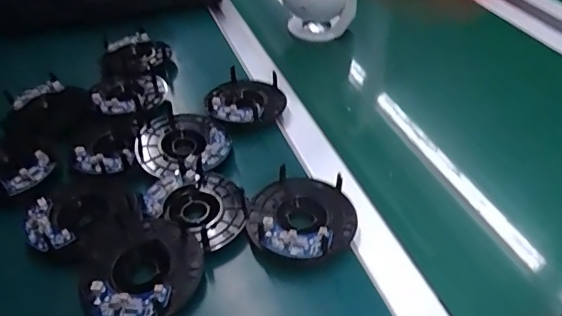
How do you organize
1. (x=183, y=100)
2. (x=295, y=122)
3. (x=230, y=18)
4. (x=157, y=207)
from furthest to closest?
(x=230, y=18) > (x=183, y=100) > (x=295, y=122) > (x=157, y=207)

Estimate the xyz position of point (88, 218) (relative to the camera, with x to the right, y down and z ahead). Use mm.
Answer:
(-188, 59, 483)

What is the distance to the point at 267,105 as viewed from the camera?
59.9cm

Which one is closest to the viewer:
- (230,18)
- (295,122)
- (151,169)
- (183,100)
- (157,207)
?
(157,207)

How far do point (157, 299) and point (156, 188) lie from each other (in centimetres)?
12.7

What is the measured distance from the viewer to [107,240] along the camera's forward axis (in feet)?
1.52

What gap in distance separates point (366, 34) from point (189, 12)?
1.585ft

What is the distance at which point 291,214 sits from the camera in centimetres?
47.5

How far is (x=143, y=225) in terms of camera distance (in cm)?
46.1

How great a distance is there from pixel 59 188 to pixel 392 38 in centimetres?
86.7

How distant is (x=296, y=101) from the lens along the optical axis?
2.165 ft

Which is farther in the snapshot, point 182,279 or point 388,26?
point 388,26

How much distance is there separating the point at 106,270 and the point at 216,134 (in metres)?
0.19

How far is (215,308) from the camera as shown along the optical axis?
41.9 cm

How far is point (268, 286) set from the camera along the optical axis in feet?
1.40

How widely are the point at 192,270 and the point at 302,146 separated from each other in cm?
26.4

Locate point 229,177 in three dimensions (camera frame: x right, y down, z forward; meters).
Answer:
(-0.054, 0.021, 0.523)

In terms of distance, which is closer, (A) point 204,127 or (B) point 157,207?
(B) point 157,207

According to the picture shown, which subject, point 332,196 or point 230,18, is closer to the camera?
point 332,196

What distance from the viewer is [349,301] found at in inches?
15.90

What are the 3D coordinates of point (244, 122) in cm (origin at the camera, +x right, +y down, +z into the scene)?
(-4.4, -4.2, 58.3)

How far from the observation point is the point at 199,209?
1.591ft

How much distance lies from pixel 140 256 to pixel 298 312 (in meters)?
0.15
